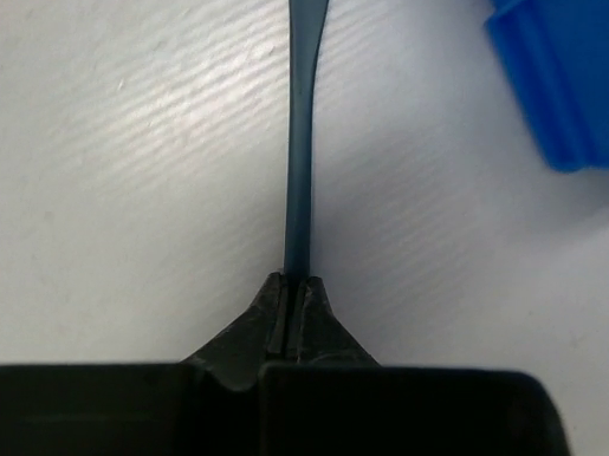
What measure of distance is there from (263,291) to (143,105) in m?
0.066

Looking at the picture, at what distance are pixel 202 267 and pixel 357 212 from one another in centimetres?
5.3

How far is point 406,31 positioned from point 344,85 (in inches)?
0.96

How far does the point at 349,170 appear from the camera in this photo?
0.146m

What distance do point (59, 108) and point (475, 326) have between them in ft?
0.492

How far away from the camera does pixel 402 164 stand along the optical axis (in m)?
0.146

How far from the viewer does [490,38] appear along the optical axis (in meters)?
0.140

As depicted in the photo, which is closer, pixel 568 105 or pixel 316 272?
pixel 568 105

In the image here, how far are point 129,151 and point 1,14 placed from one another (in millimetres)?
51

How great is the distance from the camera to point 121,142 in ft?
0.462

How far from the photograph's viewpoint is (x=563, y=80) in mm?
121

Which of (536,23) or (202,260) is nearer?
(536,23)

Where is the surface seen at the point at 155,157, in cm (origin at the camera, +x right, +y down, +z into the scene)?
(-4.5, -2.1, 14.2)

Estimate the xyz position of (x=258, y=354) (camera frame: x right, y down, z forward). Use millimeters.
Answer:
(-8, 23, 83)

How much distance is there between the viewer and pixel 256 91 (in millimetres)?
140

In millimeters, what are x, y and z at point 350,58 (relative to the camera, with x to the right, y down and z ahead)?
(14, -51, 140)

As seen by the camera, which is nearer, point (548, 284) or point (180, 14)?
point (180, 14)

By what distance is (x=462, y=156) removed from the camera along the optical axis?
14.7 centimetres

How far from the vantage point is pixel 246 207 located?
14.6 centimetres

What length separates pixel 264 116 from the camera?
14.2cm

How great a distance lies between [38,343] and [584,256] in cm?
18.4
